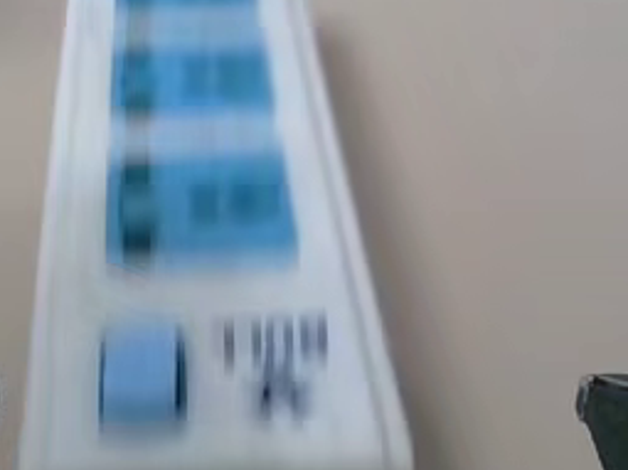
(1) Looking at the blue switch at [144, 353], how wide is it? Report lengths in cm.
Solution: About 1.3 centimetres
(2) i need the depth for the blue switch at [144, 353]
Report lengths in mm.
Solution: About 154 millimetres
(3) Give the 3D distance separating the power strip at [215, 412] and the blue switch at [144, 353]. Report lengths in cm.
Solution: About 1.5 centimetres
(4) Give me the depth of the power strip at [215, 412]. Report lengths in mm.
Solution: About 149 millimetres
